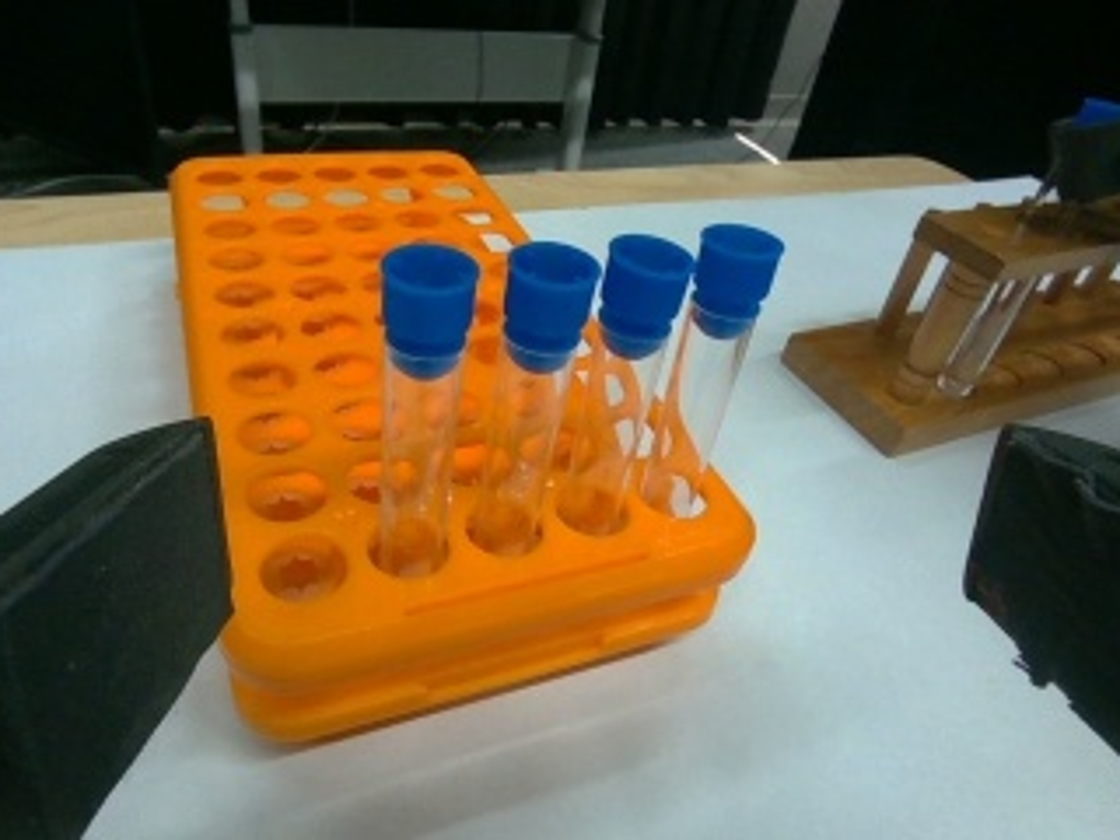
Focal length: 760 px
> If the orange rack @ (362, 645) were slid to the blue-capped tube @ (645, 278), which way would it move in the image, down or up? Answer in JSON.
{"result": "up"}
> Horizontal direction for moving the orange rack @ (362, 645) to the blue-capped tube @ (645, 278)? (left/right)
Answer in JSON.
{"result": "right"}
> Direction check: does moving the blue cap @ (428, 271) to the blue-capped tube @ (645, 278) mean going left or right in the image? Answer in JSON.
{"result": "right"}
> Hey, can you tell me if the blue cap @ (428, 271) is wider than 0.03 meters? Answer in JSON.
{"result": false}
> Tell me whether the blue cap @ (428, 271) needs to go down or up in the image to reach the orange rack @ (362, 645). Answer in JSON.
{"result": "down"}
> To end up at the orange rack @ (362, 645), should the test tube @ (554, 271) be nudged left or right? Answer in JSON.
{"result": "left"}
